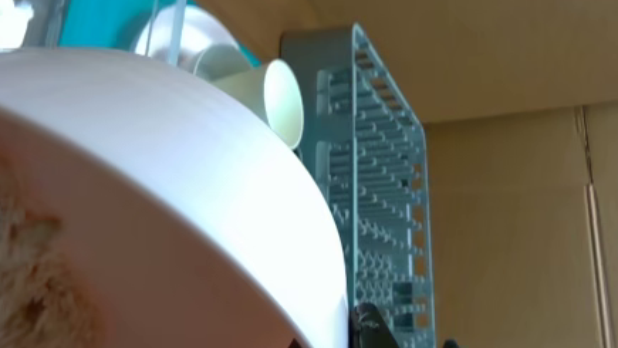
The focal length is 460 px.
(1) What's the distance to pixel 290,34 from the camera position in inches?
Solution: 24.8
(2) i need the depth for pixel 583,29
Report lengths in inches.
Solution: 30.5
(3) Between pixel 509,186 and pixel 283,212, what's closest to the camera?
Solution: pixel 283,212
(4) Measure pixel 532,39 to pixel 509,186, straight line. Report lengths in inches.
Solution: 18.1
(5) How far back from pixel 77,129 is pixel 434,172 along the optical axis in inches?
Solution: 46.7
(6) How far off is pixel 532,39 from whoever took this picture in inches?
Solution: 31.9
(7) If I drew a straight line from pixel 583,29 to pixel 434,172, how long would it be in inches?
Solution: 21.9
